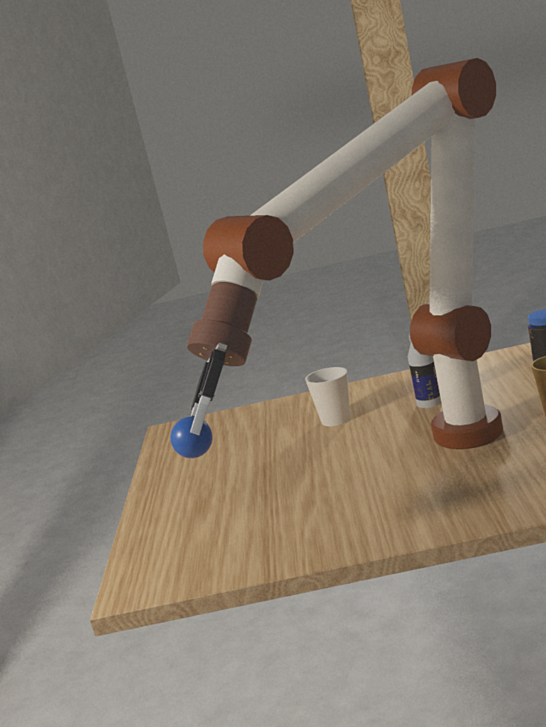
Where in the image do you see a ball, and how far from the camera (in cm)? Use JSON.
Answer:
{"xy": [190, 440], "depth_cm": 121.9}

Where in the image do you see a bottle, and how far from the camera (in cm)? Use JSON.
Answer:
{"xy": [424, 378], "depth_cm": 173.4}

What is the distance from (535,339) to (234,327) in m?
0.793

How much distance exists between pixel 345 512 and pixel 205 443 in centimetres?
30.9

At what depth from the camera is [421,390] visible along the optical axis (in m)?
1.743

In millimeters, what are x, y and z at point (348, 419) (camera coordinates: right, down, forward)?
(146, 108, 1780)

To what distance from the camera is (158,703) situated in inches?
83.51

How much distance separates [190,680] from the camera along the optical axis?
217.8cm

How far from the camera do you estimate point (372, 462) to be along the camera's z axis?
1577 mm

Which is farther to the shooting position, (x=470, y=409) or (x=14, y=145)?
(x=14, y=145)

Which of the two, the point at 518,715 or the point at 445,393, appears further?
the point at 518,715

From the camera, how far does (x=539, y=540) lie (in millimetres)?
1273

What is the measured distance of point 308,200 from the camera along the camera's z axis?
52.46 inches

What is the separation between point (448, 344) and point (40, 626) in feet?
5.309

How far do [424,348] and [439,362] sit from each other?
33mm

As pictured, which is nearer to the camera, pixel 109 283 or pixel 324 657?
pixel 324 657

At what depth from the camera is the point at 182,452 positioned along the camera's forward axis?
122.9 centimetres

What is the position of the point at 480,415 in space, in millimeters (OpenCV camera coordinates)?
(349, 88, 1555)

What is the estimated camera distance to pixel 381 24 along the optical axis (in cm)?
309.1
